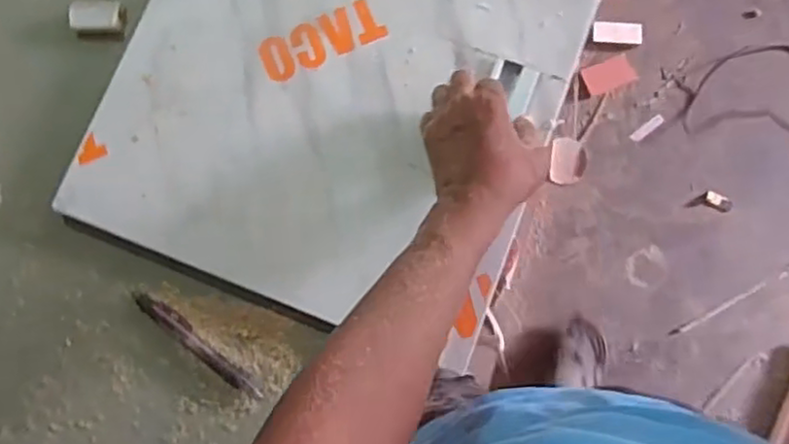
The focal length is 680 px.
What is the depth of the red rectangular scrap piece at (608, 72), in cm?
148.5
